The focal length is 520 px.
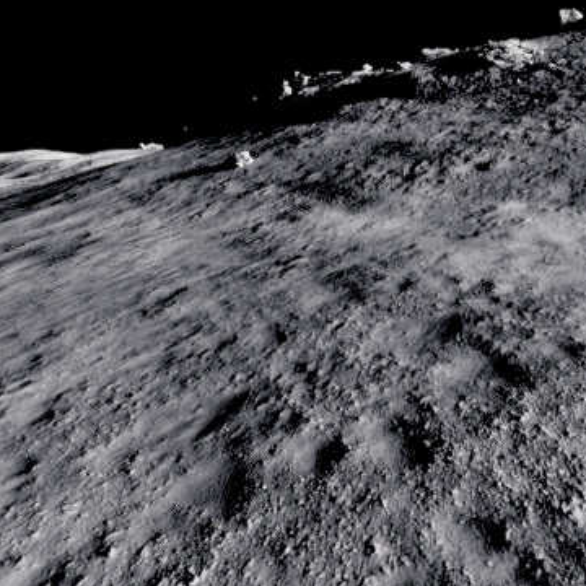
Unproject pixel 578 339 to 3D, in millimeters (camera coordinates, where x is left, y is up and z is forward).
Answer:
(-4350, -669, 8101)

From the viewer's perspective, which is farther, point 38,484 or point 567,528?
point 38,484

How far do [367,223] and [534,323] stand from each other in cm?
946

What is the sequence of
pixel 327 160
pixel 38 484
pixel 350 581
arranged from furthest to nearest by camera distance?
1. pixel 327 160
2. pixel 38 484
3. pixel 350 581

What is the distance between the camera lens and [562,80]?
3700cm

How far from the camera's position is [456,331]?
353 inches

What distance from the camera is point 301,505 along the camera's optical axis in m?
5.75

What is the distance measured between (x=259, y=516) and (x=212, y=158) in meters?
40.5

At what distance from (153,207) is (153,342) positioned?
2039cm

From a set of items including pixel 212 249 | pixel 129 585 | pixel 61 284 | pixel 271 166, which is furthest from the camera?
pixel 271 166

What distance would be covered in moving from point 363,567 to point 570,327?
558 cm

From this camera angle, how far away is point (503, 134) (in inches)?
1041

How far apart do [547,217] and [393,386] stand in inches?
397

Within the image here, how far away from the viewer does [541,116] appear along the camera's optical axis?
28445mm

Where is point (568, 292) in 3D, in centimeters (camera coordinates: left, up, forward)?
(-516, 6, 987)

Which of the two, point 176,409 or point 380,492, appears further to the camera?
point 176,409

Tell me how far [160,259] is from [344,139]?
22.7 meters

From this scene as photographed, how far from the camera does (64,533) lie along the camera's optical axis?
19.3 ft

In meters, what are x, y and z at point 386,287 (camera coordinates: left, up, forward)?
(-2.04, 0.17, 11.47)

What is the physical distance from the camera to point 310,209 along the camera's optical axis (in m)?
21.6

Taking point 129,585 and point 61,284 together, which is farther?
point 61,284

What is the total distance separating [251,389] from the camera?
8202mm

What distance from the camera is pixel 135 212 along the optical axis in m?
29.1
